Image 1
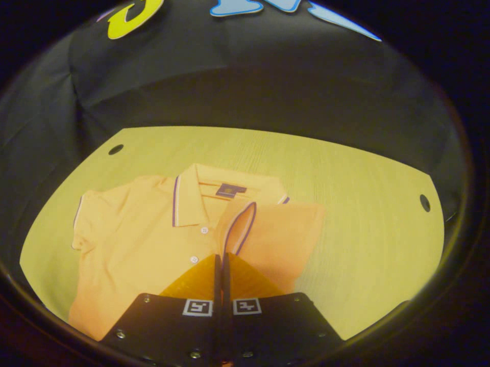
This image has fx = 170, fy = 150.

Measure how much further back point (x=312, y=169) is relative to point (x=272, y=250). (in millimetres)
116
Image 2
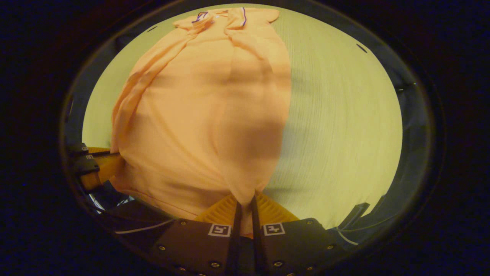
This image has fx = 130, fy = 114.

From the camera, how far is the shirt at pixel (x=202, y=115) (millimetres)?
125
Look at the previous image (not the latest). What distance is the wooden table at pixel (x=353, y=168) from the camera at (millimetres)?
294
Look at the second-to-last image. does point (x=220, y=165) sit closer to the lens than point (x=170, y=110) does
Yes.
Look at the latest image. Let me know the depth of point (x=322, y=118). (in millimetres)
129
